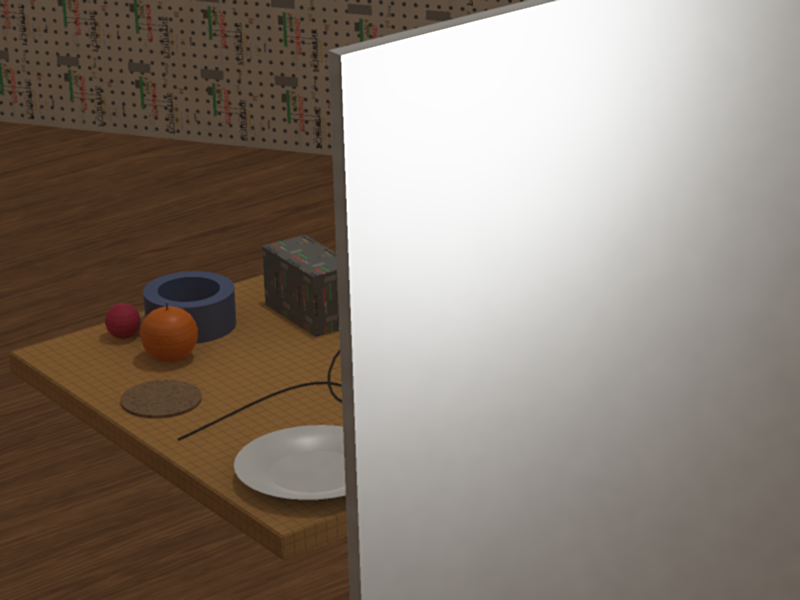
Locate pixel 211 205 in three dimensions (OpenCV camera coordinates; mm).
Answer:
(-450, -226, 5839)

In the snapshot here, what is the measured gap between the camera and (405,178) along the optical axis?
224.0cm

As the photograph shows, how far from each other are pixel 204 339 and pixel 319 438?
317 millimetres

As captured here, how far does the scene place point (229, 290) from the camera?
2.951 m

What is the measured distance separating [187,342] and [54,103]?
3.596 meters

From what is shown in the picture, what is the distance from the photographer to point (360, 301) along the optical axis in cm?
225.4

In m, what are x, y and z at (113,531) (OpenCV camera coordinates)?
(-0.514, 0.415, 4.391)

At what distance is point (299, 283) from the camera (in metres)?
2.936

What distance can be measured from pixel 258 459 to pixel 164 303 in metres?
0.362

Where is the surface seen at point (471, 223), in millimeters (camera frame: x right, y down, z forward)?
(67, -72, 2307)

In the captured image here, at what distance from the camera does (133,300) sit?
5.334 m

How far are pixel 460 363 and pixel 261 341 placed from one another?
0.616 m

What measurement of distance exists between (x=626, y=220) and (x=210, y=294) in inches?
28.64

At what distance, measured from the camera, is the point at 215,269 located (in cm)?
548.1

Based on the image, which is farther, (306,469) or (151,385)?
(151,385)

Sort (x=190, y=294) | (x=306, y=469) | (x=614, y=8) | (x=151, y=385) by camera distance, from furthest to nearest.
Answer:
(x=190, y=294) → (x=151, y=385) → (x=306, y=469) → (x=614, y=8)

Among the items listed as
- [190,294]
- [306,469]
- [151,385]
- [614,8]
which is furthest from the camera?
[190,294]

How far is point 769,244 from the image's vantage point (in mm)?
2572

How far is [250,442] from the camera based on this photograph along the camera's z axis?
2.651 meters

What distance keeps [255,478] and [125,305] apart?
43.0cm

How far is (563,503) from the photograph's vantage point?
2506 mm

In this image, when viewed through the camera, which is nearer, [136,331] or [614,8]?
[614,8]
